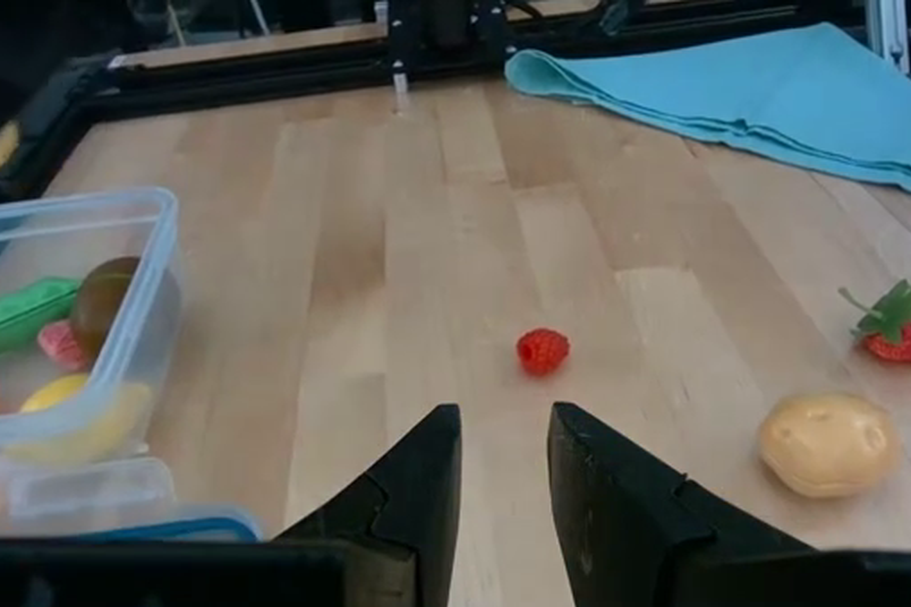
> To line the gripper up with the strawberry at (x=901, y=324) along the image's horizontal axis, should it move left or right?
right
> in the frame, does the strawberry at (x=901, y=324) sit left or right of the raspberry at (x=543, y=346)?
right
